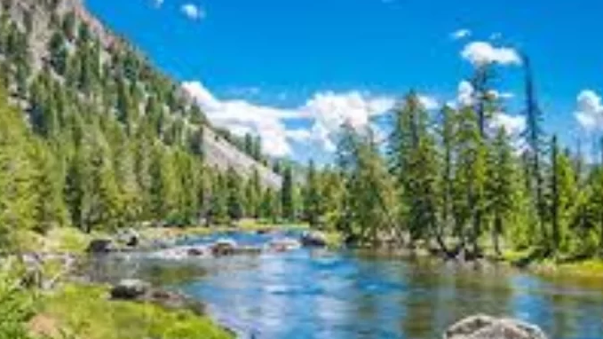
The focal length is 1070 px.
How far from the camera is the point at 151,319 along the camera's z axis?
44775 mm

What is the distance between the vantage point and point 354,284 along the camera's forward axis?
239 feet

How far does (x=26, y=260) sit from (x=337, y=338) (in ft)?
124

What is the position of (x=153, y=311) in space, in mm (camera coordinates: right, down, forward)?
(-6493, 6244, 47157)

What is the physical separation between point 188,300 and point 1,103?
2673cm

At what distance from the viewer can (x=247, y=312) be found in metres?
55.7

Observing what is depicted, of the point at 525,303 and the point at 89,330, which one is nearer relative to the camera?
the point at 89,330

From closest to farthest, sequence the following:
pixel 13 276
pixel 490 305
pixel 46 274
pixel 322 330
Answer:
pixel 13 276 → pixel 322 330 → pixel 490 305 → pixel 46 274

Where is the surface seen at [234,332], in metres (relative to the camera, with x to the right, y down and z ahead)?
(-2.94, 7.10, 46.79)

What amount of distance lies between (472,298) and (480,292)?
4144 millimetres

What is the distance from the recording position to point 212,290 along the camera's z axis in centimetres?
6843

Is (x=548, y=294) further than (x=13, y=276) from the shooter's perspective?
Yes

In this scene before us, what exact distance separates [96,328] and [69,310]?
115 inches

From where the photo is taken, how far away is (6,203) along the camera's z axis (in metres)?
60.5

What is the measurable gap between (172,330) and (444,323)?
13.5m

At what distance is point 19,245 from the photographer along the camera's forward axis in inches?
2604

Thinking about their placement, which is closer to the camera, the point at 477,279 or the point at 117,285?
the point at 117,285

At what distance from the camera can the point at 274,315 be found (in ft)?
179

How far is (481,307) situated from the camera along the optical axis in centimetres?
5559

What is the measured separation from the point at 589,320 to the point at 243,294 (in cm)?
2351

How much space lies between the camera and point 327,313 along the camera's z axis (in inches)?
2159

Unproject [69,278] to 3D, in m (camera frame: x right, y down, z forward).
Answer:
(-15.48, 7.27, 72.04)

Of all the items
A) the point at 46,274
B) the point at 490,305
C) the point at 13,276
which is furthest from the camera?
the point at 46,274
